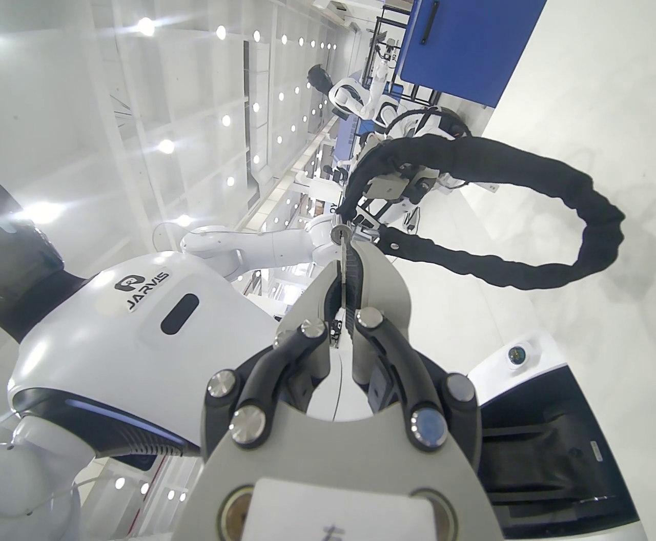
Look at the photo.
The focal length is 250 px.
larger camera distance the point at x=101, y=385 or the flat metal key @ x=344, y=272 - the point at x=101, y=385
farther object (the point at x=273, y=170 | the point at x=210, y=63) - the point at x=273, y=170
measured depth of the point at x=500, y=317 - 3.7ft
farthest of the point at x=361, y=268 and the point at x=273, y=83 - the point at x=273, y=83
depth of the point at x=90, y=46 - 7.6ft
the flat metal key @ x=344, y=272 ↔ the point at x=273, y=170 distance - 22.0ft
